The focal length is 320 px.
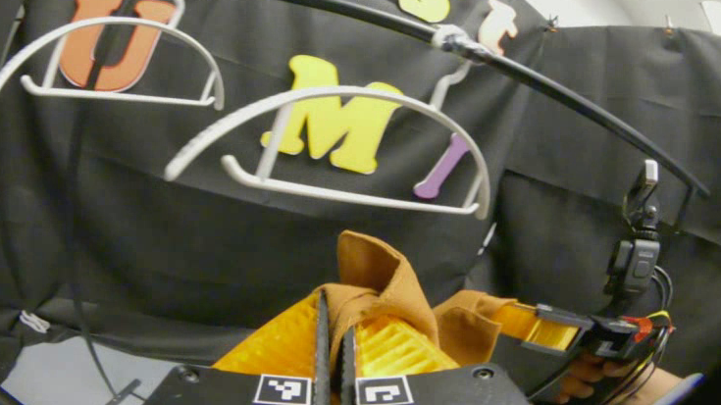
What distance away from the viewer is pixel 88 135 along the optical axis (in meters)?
0.519

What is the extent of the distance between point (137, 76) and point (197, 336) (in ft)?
3.193

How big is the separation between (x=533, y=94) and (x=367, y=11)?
0.986 m

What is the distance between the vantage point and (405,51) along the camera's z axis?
2.435 feet

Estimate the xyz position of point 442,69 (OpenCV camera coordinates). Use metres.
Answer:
(0.247, -0.427, 0.807)

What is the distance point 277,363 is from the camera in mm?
83

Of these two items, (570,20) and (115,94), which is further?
(570,20)

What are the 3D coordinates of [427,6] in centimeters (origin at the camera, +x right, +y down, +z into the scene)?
(20.5, -61.9, 71.1)

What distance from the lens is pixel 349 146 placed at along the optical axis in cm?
82.4

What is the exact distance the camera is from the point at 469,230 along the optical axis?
3.497ft

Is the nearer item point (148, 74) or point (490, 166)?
point (148, 74)

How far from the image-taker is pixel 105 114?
51.9 cm

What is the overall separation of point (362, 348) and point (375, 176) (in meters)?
0.838

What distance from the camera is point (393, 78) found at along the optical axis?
76.7 centimetres

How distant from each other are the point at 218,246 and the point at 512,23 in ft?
4.174

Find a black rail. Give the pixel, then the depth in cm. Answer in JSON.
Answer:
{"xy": [340, 8], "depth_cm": 22.0}

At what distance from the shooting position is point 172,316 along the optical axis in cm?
87.6

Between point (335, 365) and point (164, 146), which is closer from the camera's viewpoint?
point (335, 365)

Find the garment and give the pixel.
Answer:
[389, 282]
